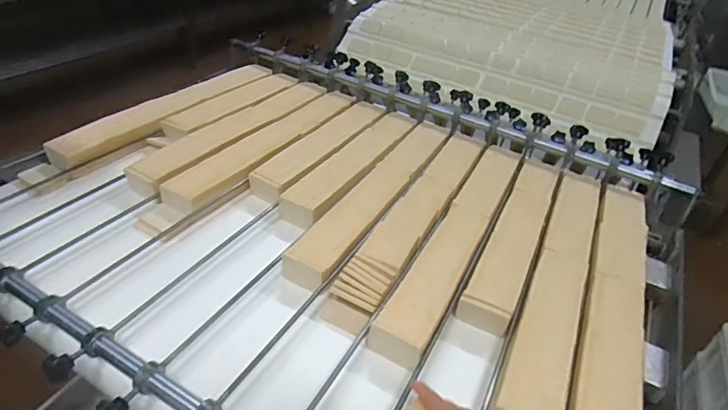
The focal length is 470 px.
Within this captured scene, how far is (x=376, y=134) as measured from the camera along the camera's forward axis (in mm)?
1084

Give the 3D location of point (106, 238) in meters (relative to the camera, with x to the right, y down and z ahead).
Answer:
(-0.434, 0.057, 0.799)

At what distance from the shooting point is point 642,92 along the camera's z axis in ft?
4.727

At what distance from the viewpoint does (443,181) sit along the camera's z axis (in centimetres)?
96.9

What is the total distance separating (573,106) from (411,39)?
0.608 meters

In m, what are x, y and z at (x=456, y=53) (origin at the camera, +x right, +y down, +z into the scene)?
(0.323, -0.525, 1.643)

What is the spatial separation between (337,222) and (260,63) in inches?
28.55

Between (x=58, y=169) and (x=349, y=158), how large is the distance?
57.1 cm

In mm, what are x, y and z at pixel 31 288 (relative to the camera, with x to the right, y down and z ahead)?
(-482, 121, 687)

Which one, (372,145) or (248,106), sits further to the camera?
(248,106)

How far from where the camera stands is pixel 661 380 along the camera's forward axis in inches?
27.48

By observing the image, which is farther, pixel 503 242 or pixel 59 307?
pixel 503 242

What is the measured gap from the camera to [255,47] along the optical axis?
1312mm

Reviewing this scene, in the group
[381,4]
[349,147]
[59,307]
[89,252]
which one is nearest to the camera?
[59,307]

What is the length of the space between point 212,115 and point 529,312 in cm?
81.5

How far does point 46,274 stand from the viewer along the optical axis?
0.713 m

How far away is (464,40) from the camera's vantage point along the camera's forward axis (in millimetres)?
1681

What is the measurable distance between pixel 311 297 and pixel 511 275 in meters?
0.319

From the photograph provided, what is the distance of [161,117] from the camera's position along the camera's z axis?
104.9 cm

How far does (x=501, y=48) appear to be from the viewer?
162.9 cm

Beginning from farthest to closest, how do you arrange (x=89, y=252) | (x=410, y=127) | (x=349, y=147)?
(x=410, y=127)
(x=349, y=147)
(x=89, y=252)

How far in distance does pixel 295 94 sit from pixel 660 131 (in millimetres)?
1072

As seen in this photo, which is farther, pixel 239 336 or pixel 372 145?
pixel 372 145
